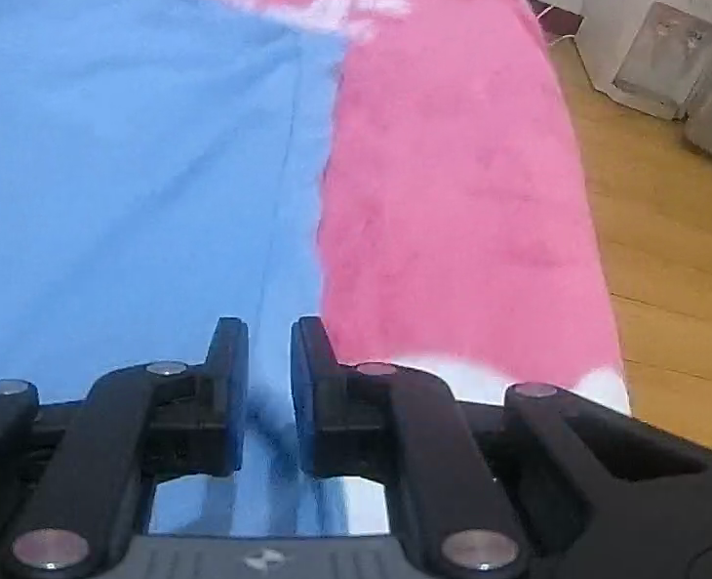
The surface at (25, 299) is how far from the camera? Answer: Estimated at 0.199 m.
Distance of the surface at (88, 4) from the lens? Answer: Looks like 0.313 m.
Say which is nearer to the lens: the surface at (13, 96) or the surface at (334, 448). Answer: The surface at (334, 448) is closer.
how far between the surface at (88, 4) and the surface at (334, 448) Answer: Estimated: 0.298 m.
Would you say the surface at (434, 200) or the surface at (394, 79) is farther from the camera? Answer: The surface at (394, 79) lies farther out.
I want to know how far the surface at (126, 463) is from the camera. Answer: It's about 0.071 m away.
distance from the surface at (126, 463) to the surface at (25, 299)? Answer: About 0.148 m.
